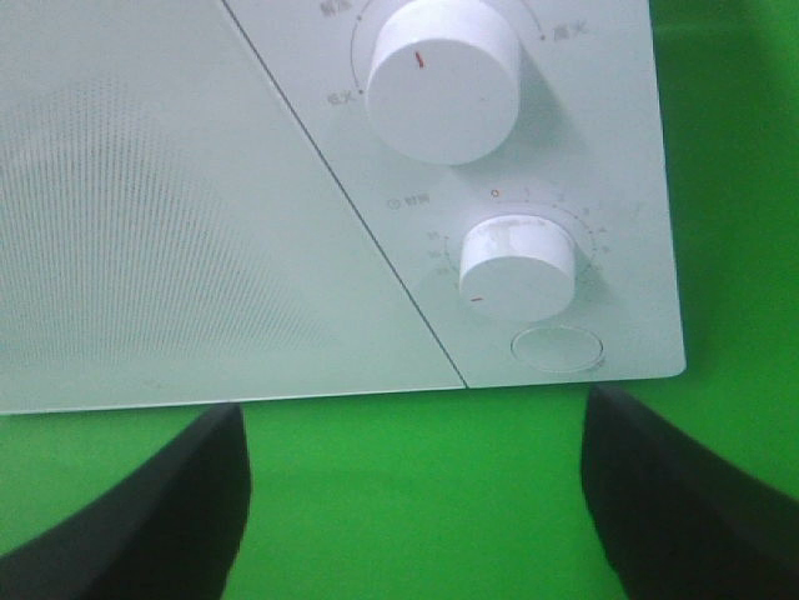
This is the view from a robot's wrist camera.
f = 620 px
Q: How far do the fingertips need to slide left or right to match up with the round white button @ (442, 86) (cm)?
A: 1.0 cm to the right.
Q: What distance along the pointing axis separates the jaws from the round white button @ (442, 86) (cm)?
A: 4.7 cm.
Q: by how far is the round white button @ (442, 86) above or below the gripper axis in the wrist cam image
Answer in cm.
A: 6.2 cm up.
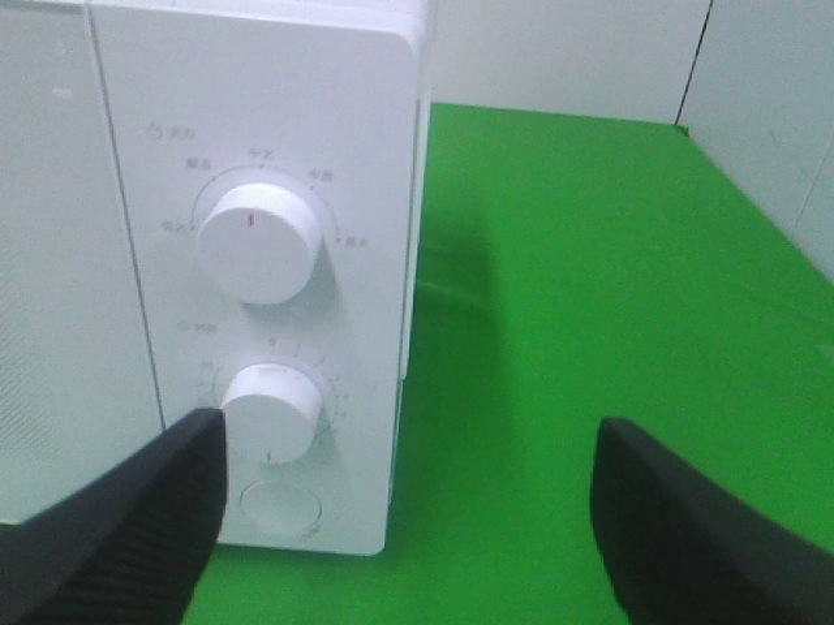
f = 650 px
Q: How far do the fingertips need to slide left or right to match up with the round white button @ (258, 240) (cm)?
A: 4.7 cm to the left.
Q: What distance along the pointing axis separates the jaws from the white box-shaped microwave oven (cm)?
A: 10.1 cm.
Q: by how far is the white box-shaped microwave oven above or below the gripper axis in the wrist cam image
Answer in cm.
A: 3.9 cm up.
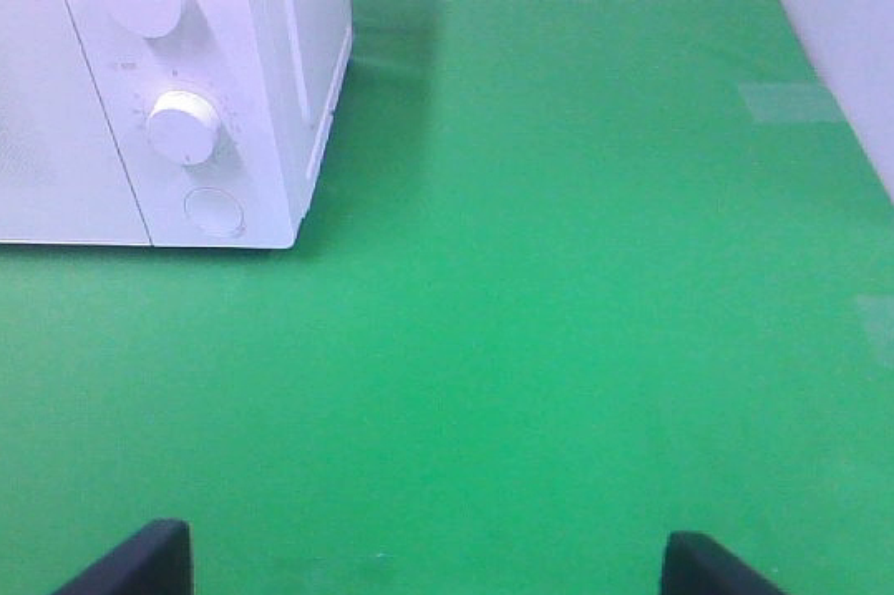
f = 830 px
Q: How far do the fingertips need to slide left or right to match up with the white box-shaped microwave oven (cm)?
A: 15.7 cm to the left.
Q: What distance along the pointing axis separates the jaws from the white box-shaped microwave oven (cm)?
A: 37.6 cm.
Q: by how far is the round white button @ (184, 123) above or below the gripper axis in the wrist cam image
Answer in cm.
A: 3.6 cm up.
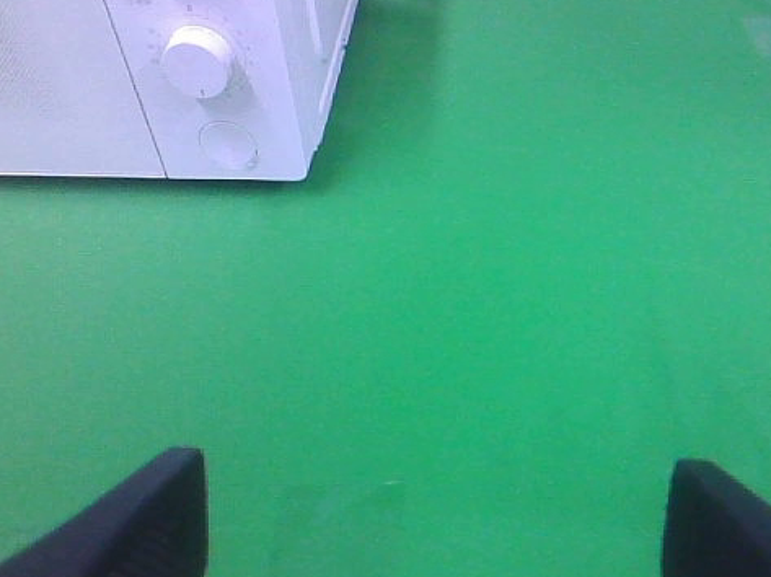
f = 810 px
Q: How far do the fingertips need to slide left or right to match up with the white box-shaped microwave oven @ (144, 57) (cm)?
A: 15.9 cm to the left.
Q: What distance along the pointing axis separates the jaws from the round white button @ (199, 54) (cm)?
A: 35.6 cm.
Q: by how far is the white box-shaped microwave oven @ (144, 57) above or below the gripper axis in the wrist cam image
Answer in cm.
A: 3.4 cm up.
